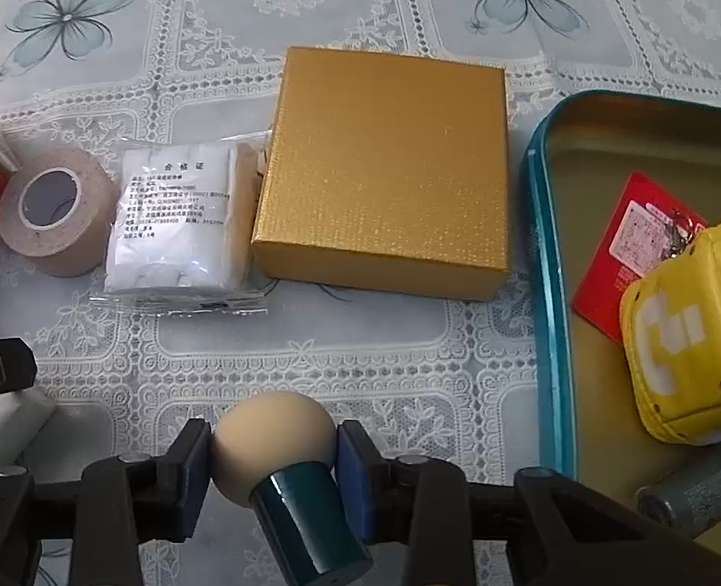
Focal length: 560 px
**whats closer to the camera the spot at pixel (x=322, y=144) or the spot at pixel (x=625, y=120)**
The spot at pixel (x=322, y=144).

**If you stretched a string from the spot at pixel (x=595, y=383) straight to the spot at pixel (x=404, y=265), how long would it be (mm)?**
Approximately 92 mm.

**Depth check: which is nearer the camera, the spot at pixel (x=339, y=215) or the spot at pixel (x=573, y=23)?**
The spot at pixel (x=339, y=215).

